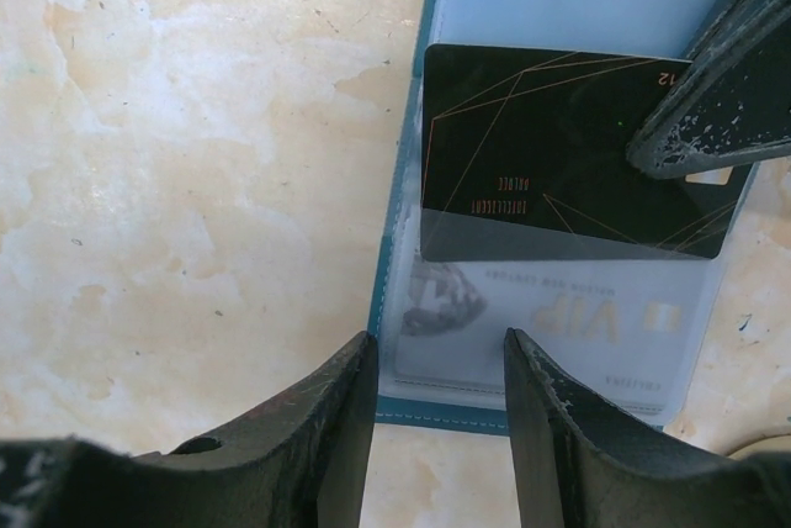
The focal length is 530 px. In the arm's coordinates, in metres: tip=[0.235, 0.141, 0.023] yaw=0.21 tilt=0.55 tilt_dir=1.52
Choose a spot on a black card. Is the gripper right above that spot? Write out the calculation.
Black card: pixel (548, 153)
Where the gripper would land: (440, 341)
Offset right in the image: about 0.027 m
Offset up in the image: about 0.051 m
Image right, in the arm's axes = (cos(yaw), sin(yaw)) = (cos(0.21), sin(0.21)) = (0.978, 0.208)
Image up, in the arm's axes = (-sin(yaw), cos(yaw)) = (-0.208, 0.978)
Move = offset right * image right + offset up * image up = 0.027 * (0.978, 0.208) + 0.051 * (-0.208, 0.978) = (0.016, 0.055) m
Target = tip + move = (0.235, 0.141) + (0.016, 0.055) = (0.251, 0.196) m
Length of the move = sqrt(0.016^2 + 0.055^2) = 0.057 m
Lined up (within 0.02 m)? 0.057 >= 0.02, so no
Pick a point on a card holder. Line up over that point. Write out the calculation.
Card holder: pixel (444, 412)
Where the gripper would land: (440, 341)
Offset right in the image: about 0.001 m
Offset up in the image: about -0.025 m
Image right, in the arm's axes = (cos(yaw), sin(yaw)) = (cos(0.21), sin(0.21)) = (0.978, 0.208)
Image up, in the arm's axes = (-sin(yaw), cos(yaw)) = (-0.208, 0.978)
Move = offset right * image right + offset up * image up = 0.001 * (0.978, 0.208) + (-0.025) * (-0.208, 0.978) = (0.006, -0.024) m
Target = tip + move = (0.235, 0.141) + (0.006, -0.024) = (0.241, 0.117) m
Length of the move = sqrt(0.006^2 + (-0.024)^2) = 0.025 m
Lined up before moving (within 0.02 m)? 0.025 >= 0.02, so no
